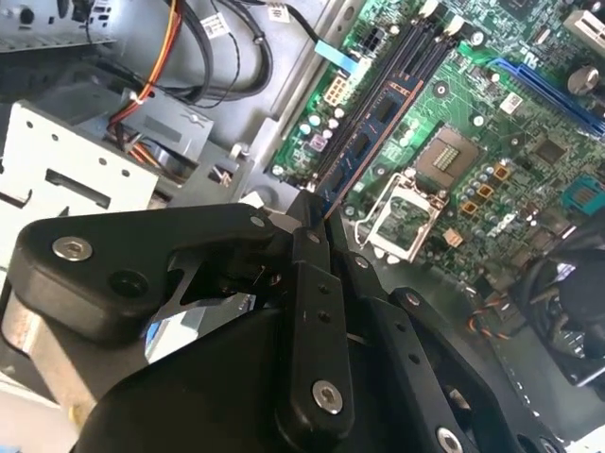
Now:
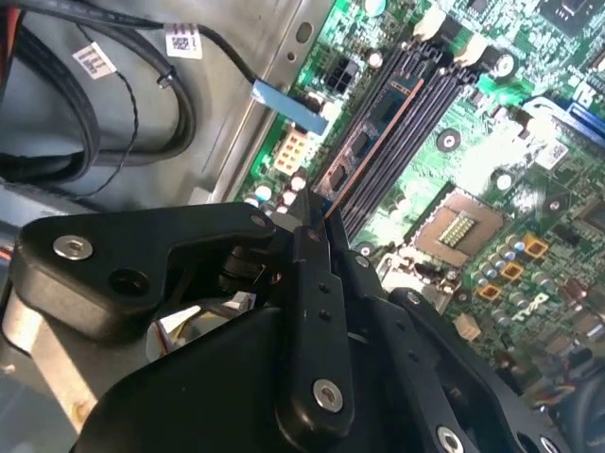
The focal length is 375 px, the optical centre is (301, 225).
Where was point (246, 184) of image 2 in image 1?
[302, 116]
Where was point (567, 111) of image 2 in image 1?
[518, 69]
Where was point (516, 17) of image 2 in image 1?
[484, 7]
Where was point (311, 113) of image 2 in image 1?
[353, 62]
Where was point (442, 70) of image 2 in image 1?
[437, 39]
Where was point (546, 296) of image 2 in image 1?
[512, 217]
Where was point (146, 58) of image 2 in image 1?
[249, 25]
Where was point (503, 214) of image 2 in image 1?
[478, 146]
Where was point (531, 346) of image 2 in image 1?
[502, 260]
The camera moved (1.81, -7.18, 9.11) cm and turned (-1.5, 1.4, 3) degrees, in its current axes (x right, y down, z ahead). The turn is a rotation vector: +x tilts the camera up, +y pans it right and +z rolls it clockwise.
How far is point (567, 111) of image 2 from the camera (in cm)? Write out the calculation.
In image 1: (518, 69)
Lens distortion: small
Corrected for the turn = (518, 69) rotated by (1.5, -1.4, -3) degrees = (500, 49)
Disparity in x = 500 - 567 = -67 px
Pixels from centre = 500 - 301 = 199 px
Depth = (focal length * move right - pixels from centre * move ahead) / disparity = (375 * 1.81 - 199 * 9.11) / (-67) = (678.75 - 1812.89) / (-67) = -1134.14 / (-67) = 16.9 cm
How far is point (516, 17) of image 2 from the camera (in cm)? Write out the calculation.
In image 1: (484, 7)
Lens distortion: small
Corrected for the turn = (484, 7) rotated by (1.5, -1.4, -3) degrees = (464, -13)
Disparity in x = 464 - 516 = -52 px
Pixels from centre = 464 - 301 = 163 px
Depth = (focal length * move right - pixels from centre * move ahead) / disparity = (375 * 1.81 - 163 * 9.11) / (-52) = (678.75 - 1484.93) / (-52) = -806.18 / (-52) = 15.5 cm
